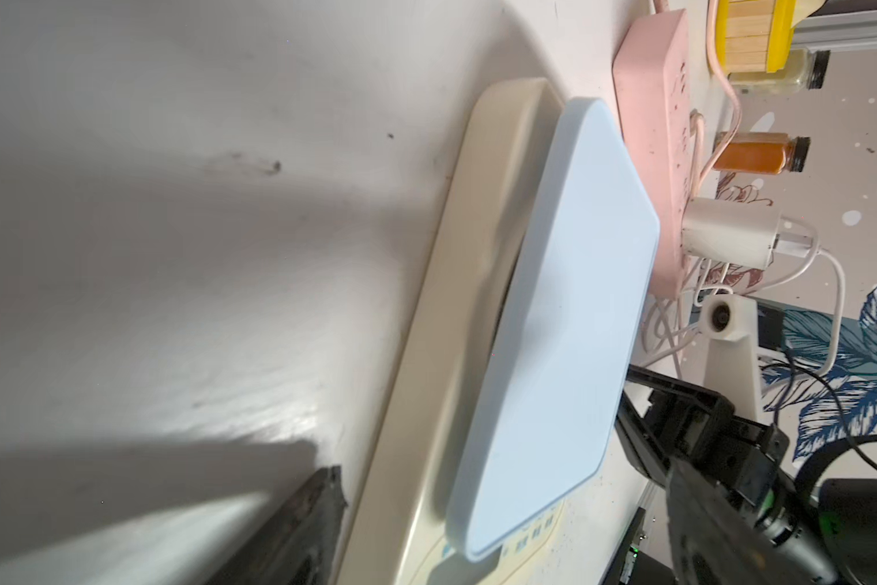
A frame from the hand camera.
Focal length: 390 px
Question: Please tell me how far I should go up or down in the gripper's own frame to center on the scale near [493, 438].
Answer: Move 8 millimeters up.

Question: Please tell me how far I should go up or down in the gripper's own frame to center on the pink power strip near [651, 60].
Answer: Move 85 millimeters up.

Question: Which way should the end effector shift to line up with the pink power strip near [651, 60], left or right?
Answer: My answer: right.

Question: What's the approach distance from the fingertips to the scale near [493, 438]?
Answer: Looks like 6 millimeters.

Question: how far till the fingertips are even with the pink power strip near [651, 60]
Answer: Roughly 139 millimeters.

